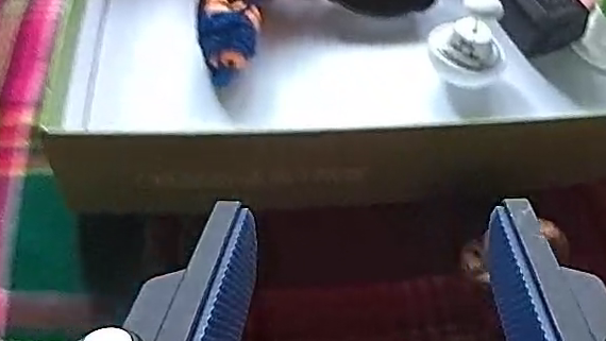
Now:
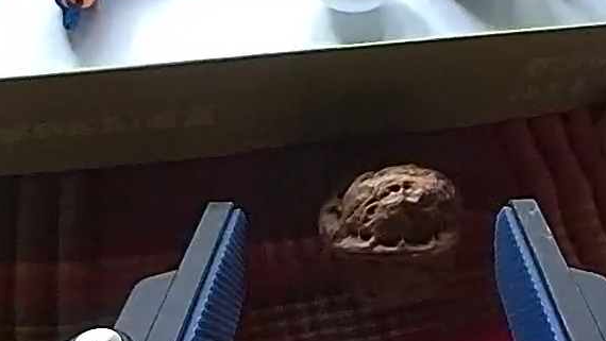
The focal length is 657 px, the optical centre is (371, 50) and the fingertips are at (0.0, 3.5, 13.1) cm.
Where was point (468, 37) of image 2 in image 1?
[566, 118]
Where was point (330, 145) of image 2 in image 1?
[453, 201]
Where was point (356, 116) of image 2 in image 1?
[475, 179]
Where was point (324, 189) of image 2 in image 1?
[449, 236]
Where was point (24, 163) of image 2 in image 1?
[187, 204]
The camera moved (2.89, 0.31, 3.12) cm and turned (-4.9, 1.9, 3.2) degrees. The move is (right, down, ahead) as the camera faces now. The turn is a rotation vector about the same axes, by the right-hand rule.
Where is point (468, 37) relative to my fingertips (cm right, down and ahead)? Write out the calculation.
In image 1: (566, 118)
Lens distortion: too large to triangulate
Estimated depth ≈ 13.6 cm
Right of the camera = (x - centre x) × depth / focal length = (468 - 371) × 13.6 / 657 = 2.0 cm
Down from the camera = (y - centre y) × depth / focal length = (37 - 50) × 13.6 / 657 = -0.3 cm
Offset = (right, down, depth) - fingertips = (2.0, -0.3, 13.6) - (0.0, 3.5, 13.1) = (2.0, -3.8, 0.5) cm
Would closing now pinch that exact spot? no
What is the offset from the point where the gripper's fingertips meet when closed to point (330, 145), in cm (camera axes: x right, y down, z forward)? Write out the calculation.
In image 1: (453, 201)
Lens distortion: small
Without the rotation = (453, 201) rotated by (4.9, -1.9, -3.2) degrees = (436, 138)
Parallax in x = 436 - 330 = 106 px
Pixels from centre = 436 - 371 = 65 px
Depth = (focal length × move right - pixels from centre × move ahead) / parallax = (657 × 2.89 - 65 × 3.12) / 106 = (1898.73 - 202.8) / 106 = 1695.93 / 106 = 16.0 cm
Right of the camera = (x - centre x) × depth / focal length = (330 - 371) × 16.0 / 657 = -1.0 cm
Down from the camera = (y - centre y) × depth / focal length = (145 - 50) × 16.0 / 657 = 2.3 cm
Offset = (right, down, depth) - fingertips = (-1.0, 2.3, 16.0) - (0.0, 3.5, 13.1) = (-1.0, -1.2, 2.9) cm
Would closing now pinch that exact spot? no
